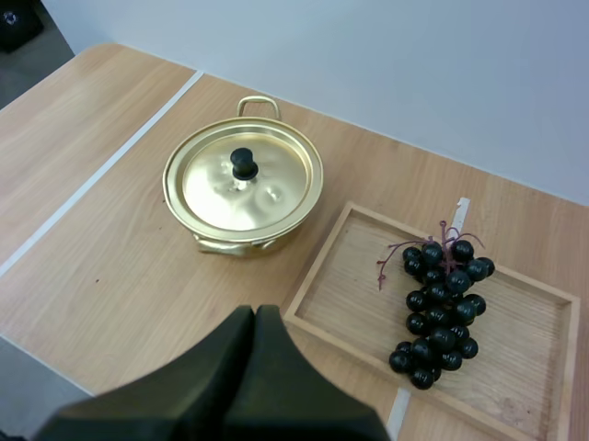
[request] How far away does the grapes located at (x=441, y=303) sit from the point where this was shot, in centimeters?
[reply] About 33.3 cm.
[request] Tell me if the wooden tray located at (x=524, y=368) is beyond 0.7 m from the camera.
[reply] No.
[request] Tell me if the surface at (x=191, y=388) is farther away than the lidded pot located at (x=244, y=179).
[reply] No.
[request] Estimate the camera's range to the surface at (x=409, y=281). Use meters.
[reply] About 0.386 m.
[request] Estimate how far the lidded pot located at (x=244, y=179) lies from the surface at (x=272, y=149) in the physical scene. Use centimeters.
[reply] About 5.8 cm.
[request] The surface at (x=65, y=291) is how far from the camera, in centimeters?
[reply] About 38.8 cm.
